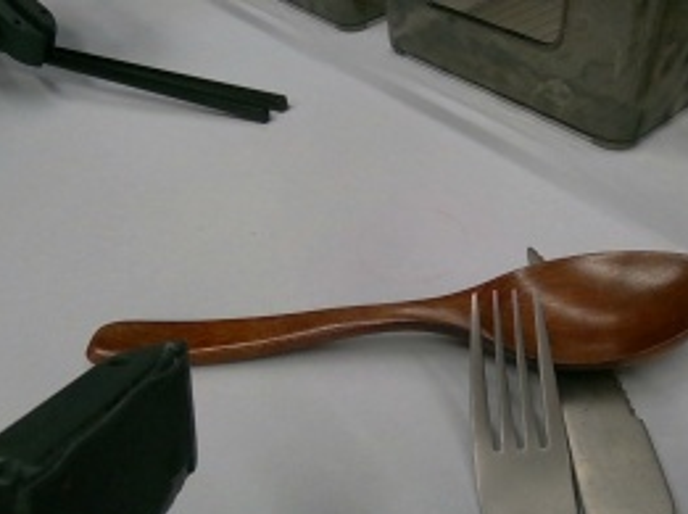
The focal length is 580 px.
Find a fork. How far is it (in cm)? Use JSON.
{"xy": [523, 459], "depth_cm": 14.3}
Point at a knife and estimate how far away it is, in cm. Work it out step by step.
Pixel: (620, 475)
Edges: (583, 509), (667, 488)
Size in the image = sqrt((667 - 583)**2 + (509 - 488)**2) = 87 px
Real size ~ 2.1 cm
Distance = focal length * real size / size in the image = 580 * 2.1 / 87 = 14.0 cm
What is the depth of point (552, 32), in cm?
21.8
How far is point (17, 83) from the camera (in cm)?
32.3
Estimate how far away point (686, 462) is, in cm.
14.0
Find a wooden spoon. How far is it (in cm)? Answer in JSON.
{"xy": [628, 301], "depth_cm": 15.1}
